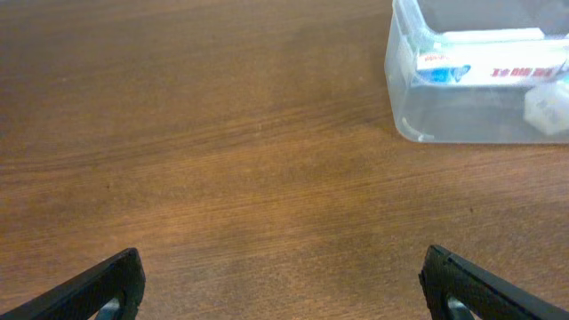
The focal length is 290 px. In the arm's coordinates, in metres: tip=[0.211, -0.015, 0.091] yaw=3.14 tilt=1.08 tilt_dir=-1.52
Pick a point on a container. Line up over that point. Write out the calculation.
Container: at (476, 68)
Spot straight below the gripper: (299, 311)
Error right in the picture ≈ 0.155 m
Error up in the picture ≈ 0.175 m
Picture right, in the arm's axes = (cos(yaw), sin(yaw)) = (cos(3.14), sin(3.14)) = (-1.000, 0.002)
Picture up, in the arm's axes = (-sin(yaw), cos(yaw)) = (-0.002, -1.000)
Move = error right · picture right + error up · picture up = 0.155 · (-1.000, 0.002) + 0.175 · (-0.002, -1.000) = (-0.155, -0.175) m
Goal = tip + move = (0.211, -0.015) + (-0.155, -0.175) = (0.056, -0.190) m
Distance to move = √((-0.155)² + (-0.175)²) = 0.234 m
Lined up to begin with (within 0.02 m)? 0.234 ≥ 0.02, so no
